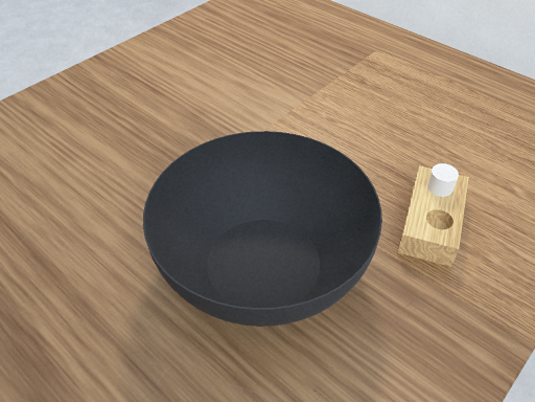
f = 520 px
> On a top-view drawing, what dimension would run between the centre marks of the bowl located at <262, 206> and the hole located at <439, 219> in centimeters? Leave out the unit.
20.5
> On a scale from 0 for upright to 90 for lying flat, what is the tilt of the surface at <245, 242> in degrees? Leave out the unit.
90
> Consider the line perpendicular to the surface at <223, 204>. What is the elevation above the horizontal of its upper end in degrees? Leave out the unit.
44
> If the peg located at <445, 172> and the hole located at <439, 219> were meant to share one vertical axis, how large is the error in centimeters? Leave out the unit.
5.3
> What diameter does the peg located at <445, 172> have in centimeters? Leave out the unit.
3.0
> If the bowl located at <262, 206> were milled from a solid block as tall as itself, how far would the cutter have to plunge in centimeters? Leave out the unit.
9.3
